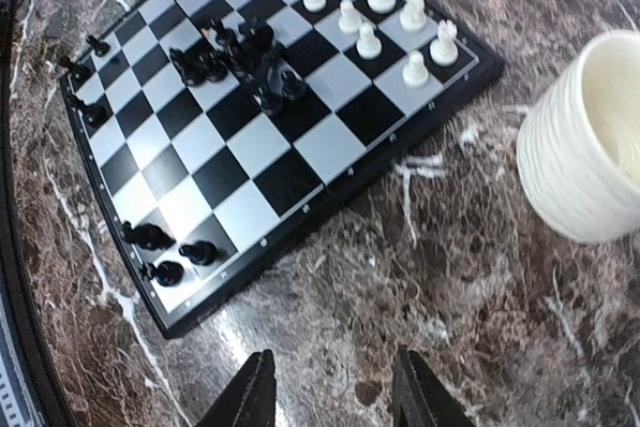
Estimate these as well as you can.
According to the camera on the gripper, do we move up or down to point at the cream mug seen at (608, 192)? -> up
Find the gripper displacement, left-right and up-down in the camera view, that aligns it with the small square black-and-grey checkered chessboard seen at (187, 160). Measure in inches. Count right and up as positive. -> -3.9, +0.0
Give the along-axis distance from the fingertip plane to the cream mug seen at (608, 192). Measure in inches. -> 2.1
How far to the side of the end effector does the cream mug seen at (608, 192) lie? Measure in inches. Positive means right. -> +4.7
